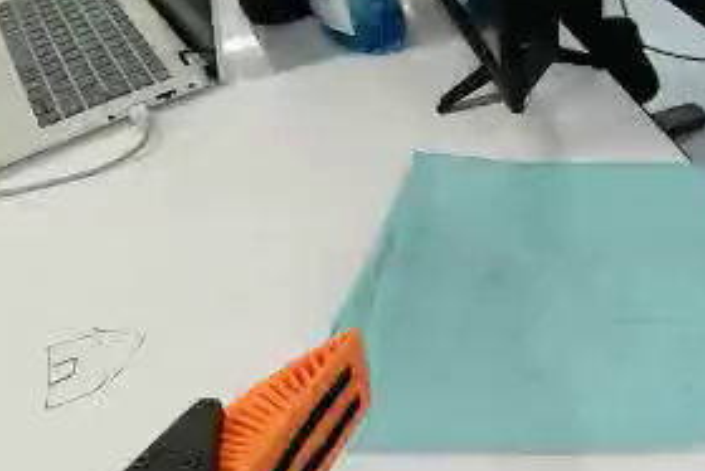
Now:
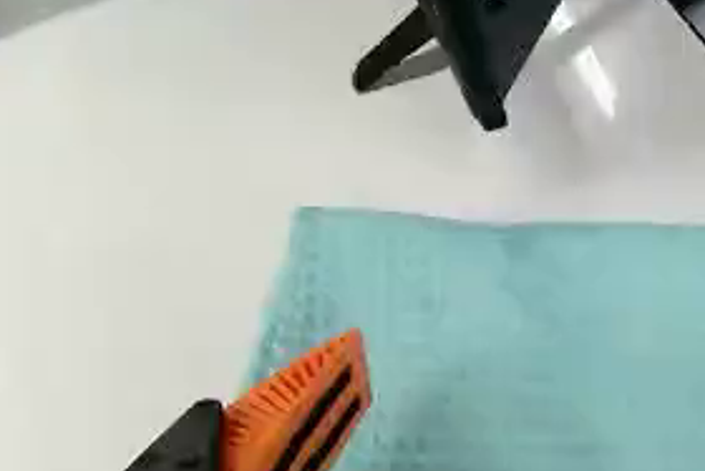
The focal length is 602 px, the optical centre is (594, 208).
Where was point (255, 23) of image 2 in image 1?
[381, 82]
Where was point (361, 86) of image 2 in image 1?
[441, 111]
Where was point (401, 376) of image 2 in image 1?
[464, 226]
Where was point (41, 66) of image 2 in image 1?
[256, 99]
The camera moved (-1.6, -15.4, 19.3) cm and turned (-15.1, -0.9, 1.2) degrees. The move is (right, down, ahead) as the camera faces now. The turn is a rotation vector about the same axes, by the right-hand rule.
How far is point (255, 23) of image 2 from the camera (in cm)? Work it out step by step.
In image 1: (381, 82)
Lens distortion: small
With the camera's turn undone = (381, 82) rotated by (15.1, 0.9, -1.2) degrees = (367, -91)
Shift in y = -91 - 23 = -114 px
Pixels from centre = -91 - 208 = -299 px
Depth = (focal length * move down - pixels from centre * move ahead) / shift = (602 * (-15.4) - (-299) * 19.3) / (-114) = (-9270.8 - (-5770.7)) / (-114) = -3500.1 / (-114) = 30.7 cm
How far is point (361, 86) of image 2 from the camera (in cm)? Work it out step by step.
In image 1: (441, 111)
Lens distortion: small
With the camera's turn undone = (441, 111) rotated by (15.1, 0.9, -1.2) degrees = (435, -59)
Shift in y = -59 - 86 = -145 px
Pixels from centre = -59 - 208 = -267 px
Depth = (focal length * move down - pixels from centre * move ahead) / shift = (602 * (-15.4) - (-267) * 19.3) / (-145) = (-9270.8 - (-5153.1)) / (-145) = -4117.7 / (-145) = 28.4 cm
